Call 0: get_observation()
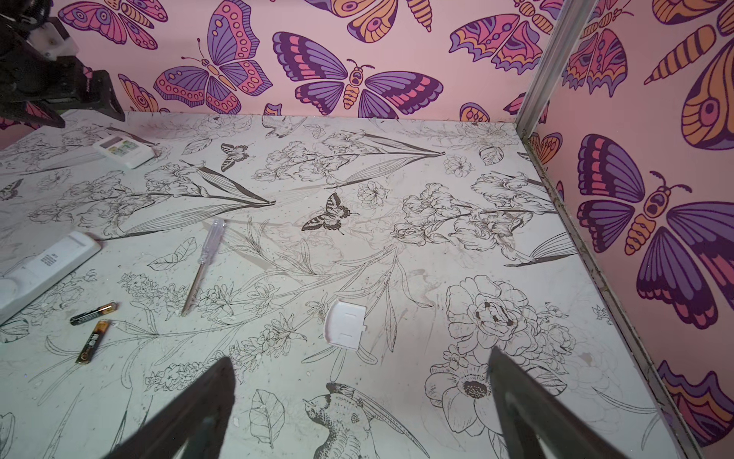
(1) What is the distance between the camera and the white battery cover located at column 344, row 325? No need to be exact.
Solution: 304 millimetres
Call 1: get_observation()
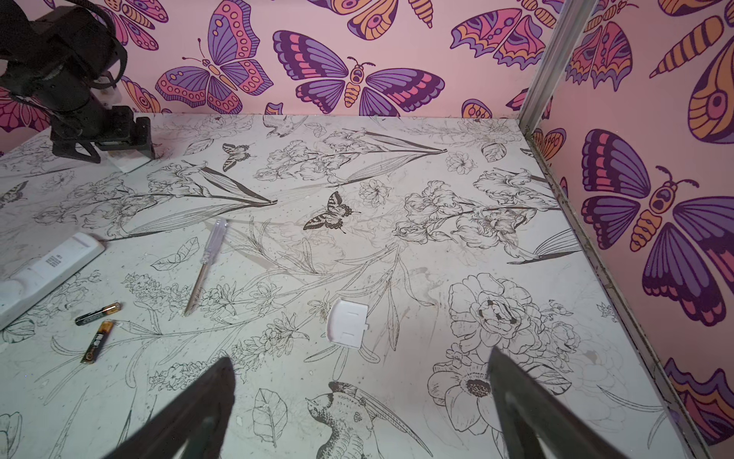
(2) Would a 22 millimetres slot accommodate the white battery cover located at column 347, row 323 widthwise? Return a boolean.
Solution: false
